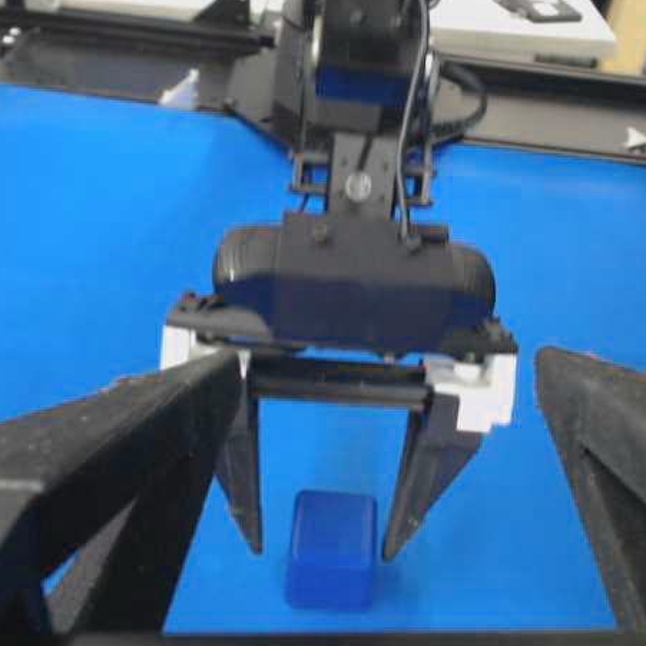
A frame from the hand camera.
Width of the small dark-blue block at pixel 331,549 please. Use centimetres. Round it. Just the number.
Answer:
4
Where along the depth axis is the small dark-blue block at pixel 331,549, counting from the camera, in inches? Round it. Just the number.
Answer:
16
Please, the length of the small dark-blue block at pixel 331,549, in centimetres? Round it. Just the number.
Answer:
5
